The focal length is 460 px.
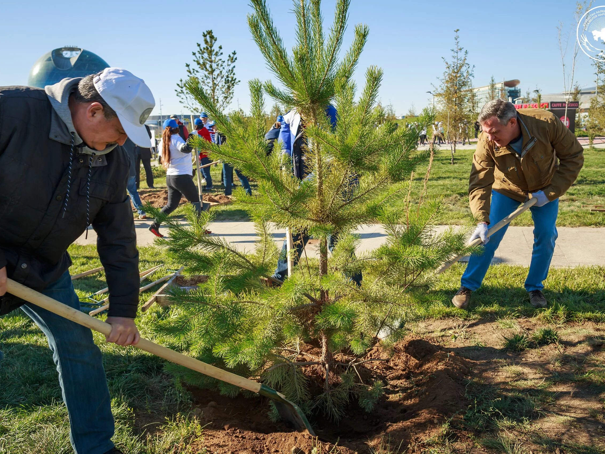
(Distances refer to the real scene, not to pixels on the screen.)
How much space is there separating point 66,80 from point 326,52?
51.3 inches

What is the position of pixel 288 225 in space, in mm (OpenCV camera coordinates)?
(-81, -6, 2620)

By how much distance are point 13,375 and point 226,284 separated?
1878mm

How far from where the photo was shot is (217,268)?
265cm

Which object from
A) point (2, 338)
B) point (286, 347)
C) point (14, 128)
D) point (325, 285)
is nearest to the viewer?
point (14, 128)

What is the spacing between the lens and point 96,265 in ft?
20.6

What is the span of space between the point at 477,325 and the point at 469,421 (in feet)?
4.84

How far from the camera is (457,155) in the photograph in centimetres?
1935

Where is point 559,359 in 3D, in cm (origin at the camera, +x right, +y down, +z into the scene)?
(184, 95, 330)

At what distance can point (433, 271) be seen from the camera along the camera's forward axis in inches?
104

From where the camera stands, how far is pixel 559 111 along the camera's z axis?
31.1m

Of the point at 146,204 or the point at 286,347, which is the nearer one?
the point at 146,204

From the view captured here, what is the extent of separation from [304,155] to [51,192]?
1.53 metres

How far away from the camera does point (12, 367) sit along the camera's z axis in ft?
11.1

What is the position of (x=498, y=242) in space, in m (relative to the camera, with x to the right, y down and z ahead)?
(1.86, 0.14, 4.37)

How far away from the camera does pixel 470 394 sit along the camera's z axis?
2.92m

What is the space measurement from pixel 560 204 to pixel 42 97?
864 centimetres

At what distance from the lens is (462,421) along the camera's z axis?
2631mm

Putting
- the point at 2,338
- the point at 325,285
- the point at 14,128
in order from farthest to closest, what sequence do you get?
1. the point at 2,338
2. the point at 325,285
3. the point at 14,128

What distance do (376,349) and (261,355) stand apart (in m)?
1.37

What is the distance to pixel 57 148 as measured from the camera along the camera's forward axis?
6.84 ft

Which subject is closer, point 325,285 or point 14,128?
point 14,128

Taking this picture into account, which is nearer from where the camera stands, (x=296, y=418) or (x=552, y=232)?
(x=296, y=418)
